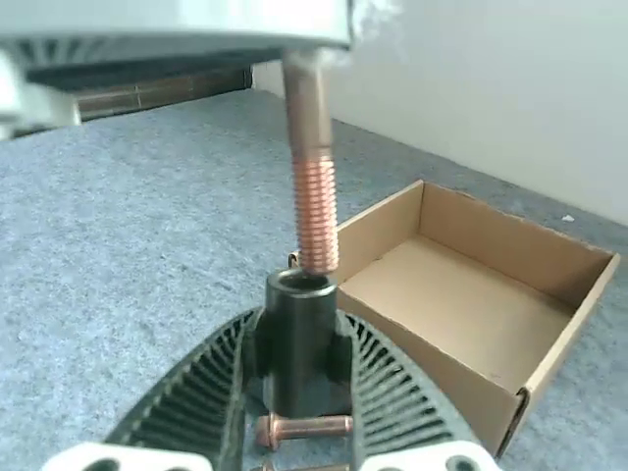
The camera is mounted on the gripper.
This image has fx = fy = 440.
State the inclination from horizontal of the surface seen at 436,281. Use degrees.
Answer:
1
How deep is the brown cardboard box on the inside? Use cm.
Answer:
5.2
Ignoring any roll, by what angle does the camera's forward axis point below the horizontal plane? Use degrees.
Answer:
33
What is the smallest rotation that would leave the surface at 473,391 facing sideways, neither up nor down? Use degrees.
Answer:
1
